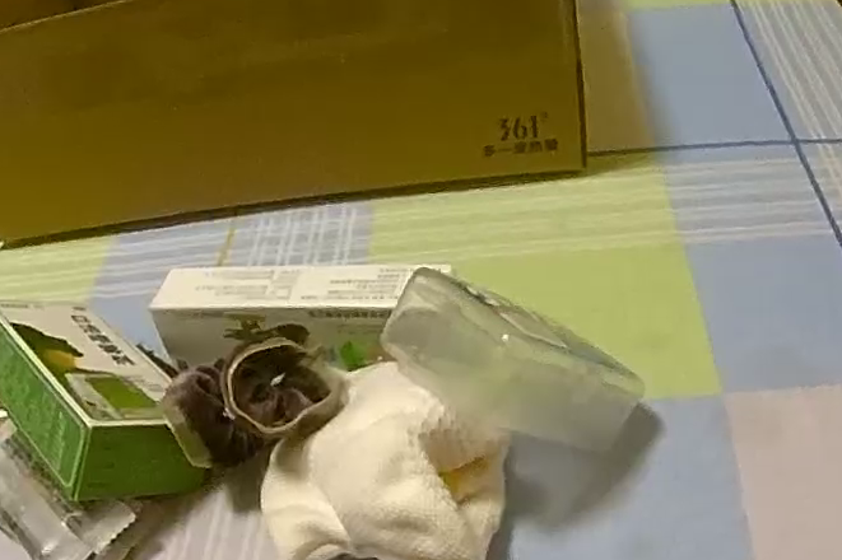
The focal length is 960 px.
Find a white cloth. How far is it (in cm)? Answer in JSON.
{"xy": [404, 483], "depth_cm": 27.9}
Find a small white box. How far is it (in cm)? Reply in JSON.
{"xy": [205, 311], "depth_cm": 37.9}
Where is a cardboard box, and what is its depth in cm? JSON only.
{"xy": [361, 17], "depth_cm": 40.1}
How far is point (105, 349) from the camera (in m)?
0.374
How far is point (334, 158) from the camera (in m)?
0.461
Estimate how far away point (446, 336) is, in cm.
29.1
